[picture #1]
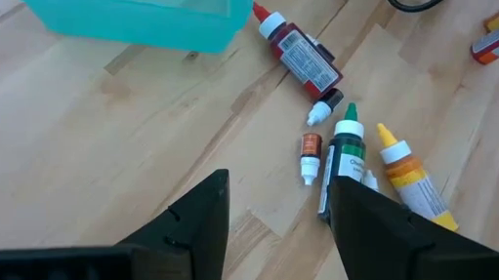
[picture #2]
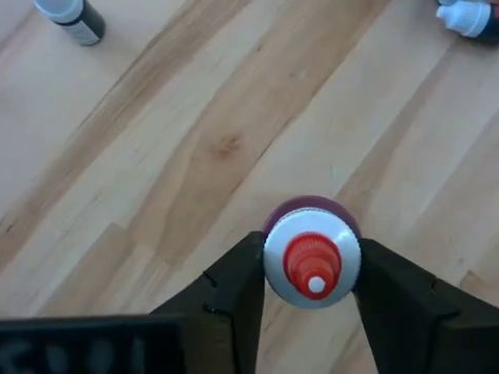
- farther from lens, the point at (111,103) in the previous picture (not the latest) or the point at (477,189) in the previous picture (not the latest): The point at (477,189) in the previous picture (not the latest).
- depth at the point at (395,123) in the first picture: 34.4cm.
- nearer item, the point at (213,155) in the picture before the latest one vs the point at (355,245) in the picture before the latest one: The point at (355,245) in the picture before the latest one.
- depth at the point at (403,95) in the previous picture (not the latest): 36.0cm.
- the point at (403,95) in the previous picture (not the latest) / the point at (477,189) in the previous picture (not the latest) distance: 13.2cm.
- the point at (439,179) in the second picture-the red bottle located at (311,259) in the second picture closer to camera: The red bottle located at (311,259) in the second picture.
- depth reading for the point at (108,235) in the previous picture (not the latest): 24.3cm.
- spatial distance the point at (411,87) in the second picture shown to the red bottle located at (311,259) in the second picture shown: 14.6cm.
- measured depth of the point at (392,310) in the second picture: 7.4cm.
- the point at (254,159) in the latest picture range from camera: 18.6cm.
